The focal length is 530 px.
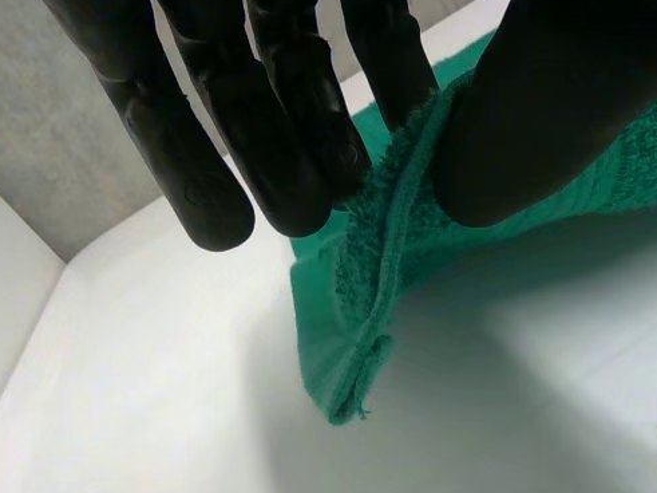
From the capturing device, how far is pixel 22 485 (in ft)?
0.930

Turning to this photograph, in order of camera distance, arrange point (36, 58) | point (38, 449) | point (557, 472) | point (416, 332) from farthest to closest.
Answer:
point (36, 58) > point (38, 449) > point (416, 332) > point (557, 472)

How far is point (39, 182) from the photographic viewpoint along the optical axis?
23.97 inches

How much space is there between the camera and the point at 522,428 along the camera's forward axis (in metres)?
0.153

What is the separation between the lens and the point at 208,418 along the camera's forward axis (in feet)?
0.803

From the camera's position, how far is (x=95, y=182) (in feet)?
2.043

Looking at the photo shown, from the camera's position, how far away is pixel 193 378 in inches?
11.02

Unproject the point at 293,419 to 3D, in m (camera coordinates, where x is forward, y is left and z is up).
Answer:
(0.212, 0.014, -0.070)

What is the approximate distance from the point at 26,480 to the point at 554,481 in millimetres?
274

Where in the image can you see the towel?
(356, 319)

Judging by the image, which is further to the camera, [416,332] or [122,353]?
[122,353]

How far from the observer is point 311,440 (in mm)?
197

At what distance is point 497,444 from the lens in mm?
153

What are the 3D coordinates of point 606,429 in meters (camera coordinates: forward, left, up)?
(0.138, -0.076, -0.050)

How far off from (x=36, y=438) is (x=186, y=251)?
176 millimetres

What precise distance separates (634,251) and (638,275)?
13 mm

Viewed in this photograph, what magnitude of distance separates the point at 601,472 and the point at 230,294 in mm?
247

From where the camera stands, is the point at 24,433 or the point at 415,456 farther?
the point at 24,433
